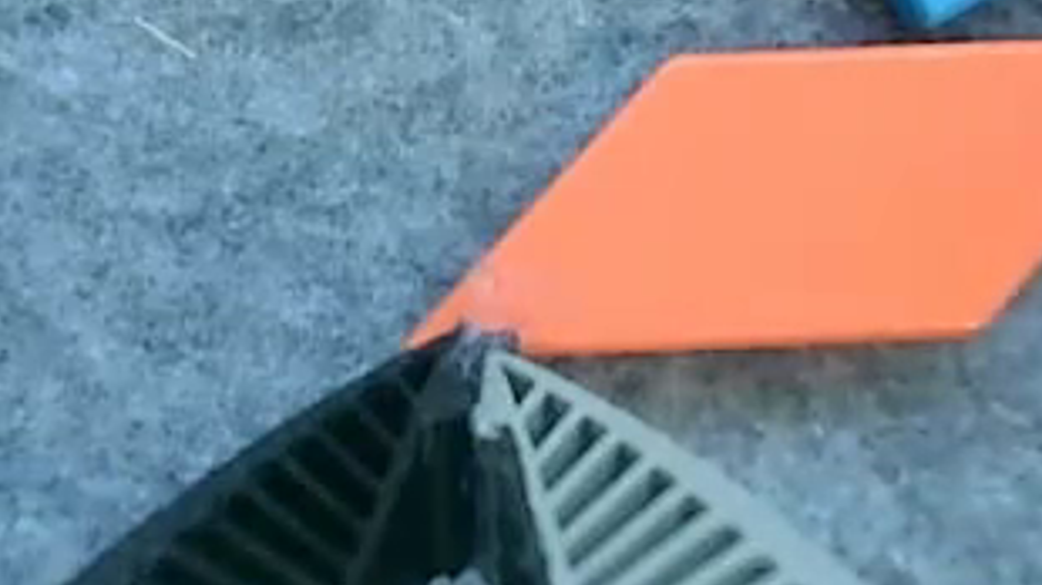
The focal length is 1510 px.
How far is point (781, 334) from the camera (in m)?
0.126
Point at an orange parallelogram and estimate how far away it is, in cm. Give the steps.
Location: (778, 200)
Opposite edges: (810, 53), (823, 345)
Span in the image = sqrt((823 - 810)**2 + (345 - 53)**2) = 292 px
Actual span ~ 2.4 cm
Distance = focal length * actual span / span in the image = 1510 * 2.4 / 292 = 12.4 cm
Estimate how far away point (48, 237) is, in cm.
13.6
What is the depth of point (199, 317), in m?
0.135
